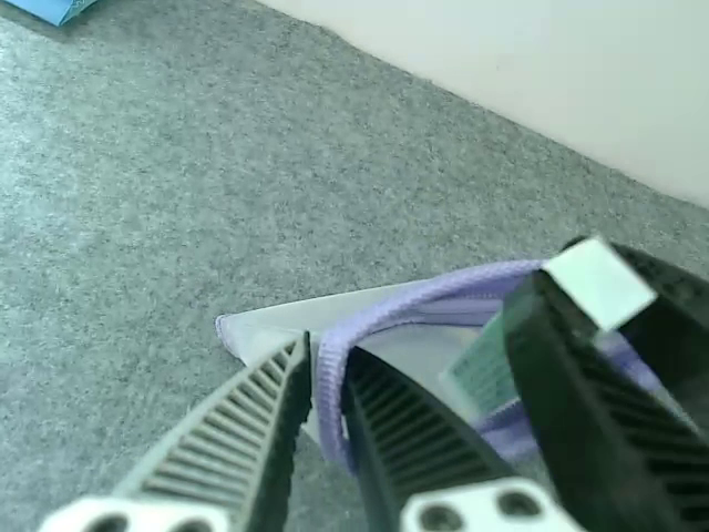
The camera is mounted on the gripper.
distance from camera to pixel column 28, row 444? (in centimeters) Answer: I'd say 24.4cm.
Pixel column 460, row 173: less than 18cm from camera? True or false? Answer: false
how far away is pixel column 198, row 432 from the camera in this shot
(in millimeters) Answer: About 95mm from the camera.
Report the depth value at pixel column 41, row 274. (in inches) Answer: Around 11.2in.
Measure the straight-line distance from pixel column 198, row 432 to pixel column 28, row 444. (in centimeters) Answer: Best guess: 20.5cm.
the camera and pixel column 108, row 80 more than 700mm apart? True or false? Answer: false
